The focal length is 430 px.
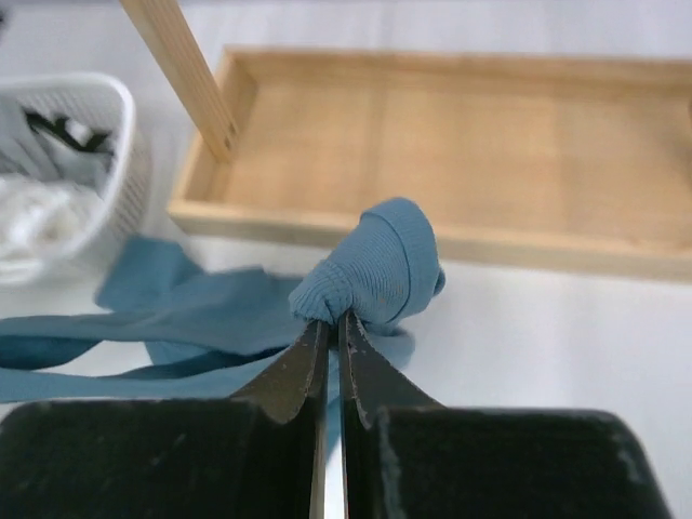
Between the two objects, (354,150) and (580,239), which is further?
(354,150)

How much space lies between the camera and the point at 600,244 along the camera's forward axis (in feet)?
1.205

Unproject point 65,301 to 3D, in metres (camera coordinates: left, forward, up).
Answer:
(0.309, 0.462, -0.042)

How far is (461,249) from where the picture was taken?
15.81 inches

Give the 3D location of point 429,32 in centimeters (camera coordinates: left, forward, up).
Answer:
(-11.2, 56.3, 30.8)

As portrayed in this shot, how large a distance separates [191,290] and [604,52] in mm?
563

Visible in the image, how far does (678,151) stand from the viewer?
447 mm

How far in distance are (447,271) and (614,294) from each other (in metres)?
0.158

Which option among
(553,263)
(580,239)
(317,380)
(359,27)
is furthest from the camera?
(359,27)

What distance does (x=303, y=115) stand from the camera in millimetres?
522

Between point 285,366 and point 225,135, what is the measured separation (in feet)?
1.439

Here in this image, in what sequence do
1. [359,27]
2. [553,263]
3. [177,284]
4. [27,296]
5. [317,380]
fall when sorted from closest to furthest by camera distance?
[317,380] → [553,263] → [177,284] → [27,296] → [359,27]

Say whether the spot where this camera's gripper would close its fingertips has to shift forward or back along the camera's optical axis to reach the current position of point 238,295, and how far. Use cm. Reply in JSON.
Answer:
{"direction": "forward", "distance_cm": 25.7}

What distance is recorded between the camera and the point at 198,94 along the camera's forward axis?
41.6 cm

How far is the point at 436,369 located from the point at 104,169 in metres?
0.398

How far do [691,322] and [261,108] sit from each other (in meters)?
0.515

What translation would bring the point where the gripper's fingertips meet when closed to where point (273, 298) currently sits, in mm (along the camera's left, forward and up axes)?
(68, 266, -15)

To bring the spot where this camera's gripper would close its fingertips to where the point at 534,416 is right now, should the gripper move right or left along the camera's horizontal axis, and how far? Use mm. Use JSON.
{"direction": "right", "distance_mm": 19}

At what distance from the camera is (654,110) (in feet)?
1.541

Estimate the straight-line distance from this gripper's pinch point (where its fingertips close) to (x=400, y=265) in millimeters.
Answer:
37

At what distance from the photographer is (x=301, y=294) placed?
13.9cm

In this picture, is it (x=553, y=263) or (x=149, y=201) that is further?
(x=149, y=201)

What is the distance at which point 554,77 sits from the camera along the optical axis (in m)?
0.469

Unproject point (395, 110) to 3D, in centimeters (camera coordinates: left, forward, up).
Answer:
(-5.9, 51.0, 18.4)

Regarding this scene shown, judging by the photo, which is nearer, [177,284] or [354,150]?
[177,284]

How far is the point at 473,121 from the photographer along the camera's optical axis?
49.1cm

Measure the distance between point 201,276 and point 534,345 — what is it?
332 millimetres
